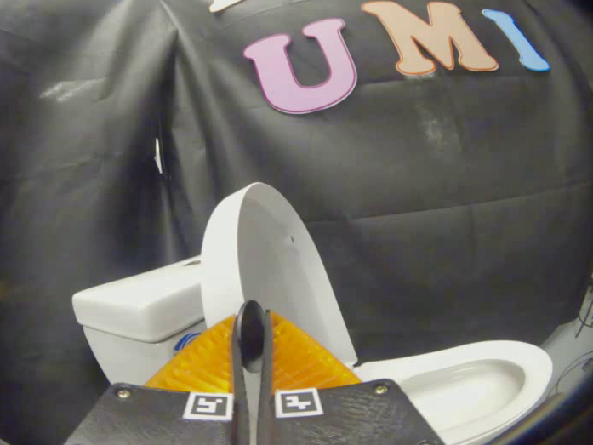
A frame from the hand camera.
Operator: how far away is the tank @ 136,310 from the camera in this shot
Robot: about 6.3in
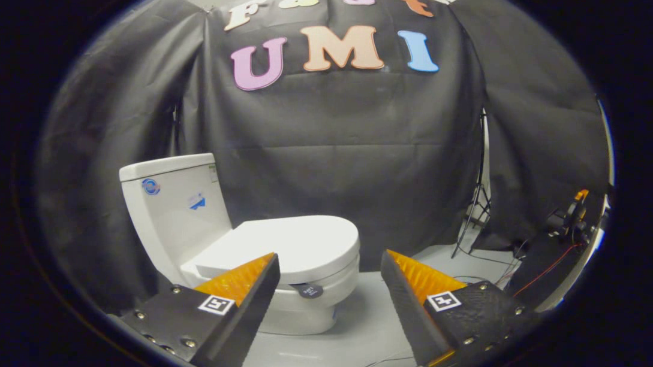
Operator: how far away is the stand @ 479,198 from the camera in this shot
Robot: about 35.4in
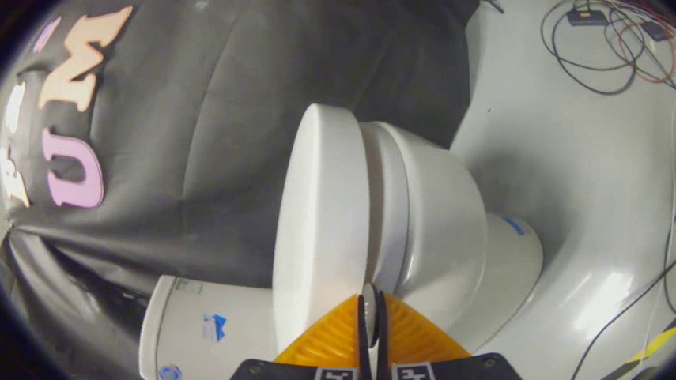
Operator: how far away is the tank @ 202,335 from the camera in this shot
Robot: about 14.0in
